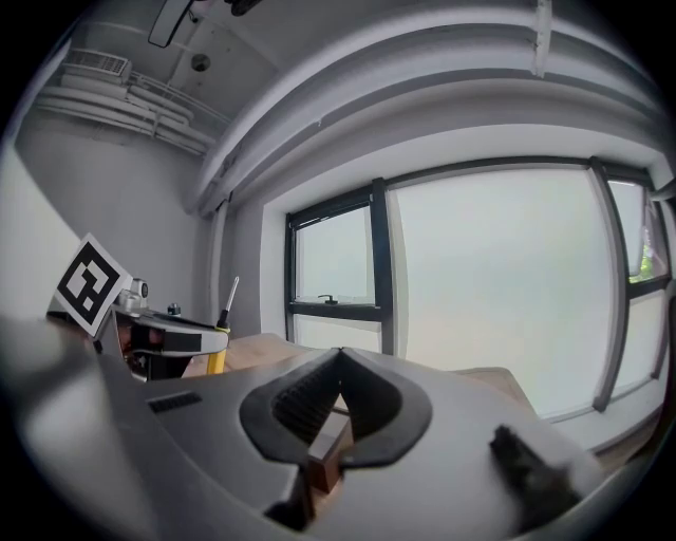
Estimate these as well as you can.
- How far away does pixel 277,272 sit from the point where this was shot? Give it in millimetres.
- 1374 millimetres.
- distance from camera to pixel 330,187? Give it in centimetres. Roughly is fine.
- 111 centimetres.
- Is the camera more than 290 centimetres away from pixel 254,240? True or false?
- False.
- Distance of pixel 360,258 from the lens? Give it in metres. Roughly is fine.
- 1.14 metres.
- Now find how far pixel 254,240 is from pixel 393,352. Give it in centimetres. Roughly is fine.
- 142 centimetres.
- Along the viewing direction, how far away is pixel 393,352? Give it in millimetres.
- 878 millimetres.
